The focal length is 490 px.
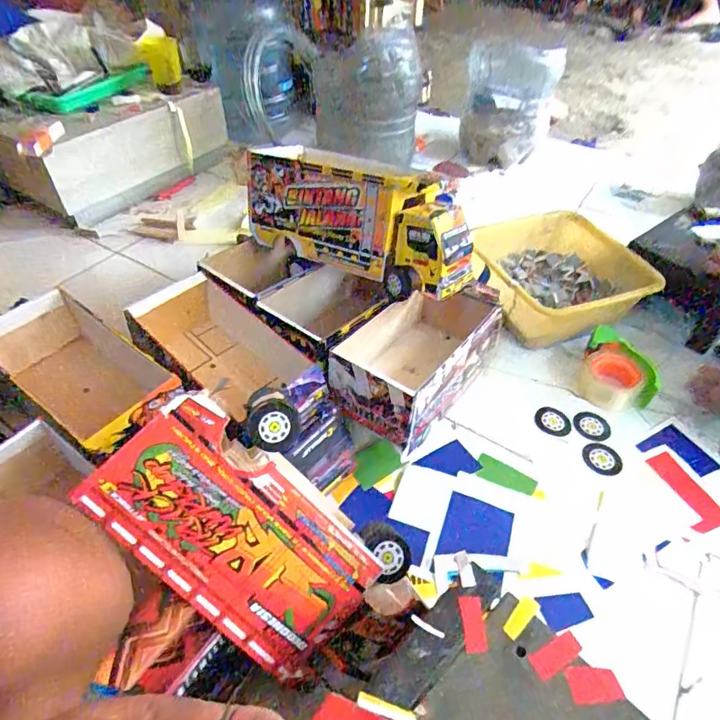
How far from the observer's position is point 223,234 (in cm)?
112.7

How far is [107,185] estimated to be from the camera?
1.11 metres

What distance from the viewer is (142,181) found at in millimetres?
1159

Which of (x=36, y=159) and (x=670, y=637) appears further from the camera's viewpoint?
(x=36, y=159)

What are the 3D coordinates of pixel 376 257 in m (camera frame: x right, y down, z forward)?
(0.022, -0.139, 0.663)

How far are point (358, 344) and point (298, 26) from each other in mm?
884

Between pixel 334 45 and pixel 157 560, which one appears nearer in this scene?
pixel 157 560

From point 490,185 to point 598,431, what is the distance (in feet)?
2.68

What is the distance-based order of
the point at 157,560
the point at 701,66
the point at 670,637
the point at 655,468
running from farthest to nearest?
the point at 701,66 → the point at 655,468 → the point at 670,637 → the point at 157,560

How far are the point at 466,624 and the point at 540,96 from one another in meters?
1.23

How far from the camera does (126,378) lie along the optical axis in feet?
2.35

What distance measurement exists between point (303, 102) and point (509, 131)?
580 mm

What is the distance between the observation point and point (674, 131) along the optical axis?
163.8 cm

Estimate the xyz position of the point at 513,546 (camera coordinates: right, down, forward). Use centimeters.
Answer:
(19.5, 23.8, 62.4)

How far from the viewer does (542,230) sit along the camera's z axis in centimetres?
95.4

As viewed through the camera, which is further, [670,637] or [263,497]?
[670,637]

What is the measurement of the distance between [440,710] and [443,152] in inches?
55.53

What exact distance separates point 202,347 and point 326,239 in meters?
0.25

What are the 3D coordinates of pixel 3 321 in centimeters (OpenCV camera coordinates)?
(-48.3, -5.2, 66.2)

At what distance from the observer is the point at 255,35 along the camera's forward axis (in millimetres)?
1081

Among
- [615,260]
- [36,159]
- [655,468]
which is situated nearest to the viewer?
[655,468]

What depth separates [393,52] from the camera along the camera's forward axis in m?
0.95

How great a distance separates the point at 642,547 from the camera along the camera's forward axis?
0.63 metres
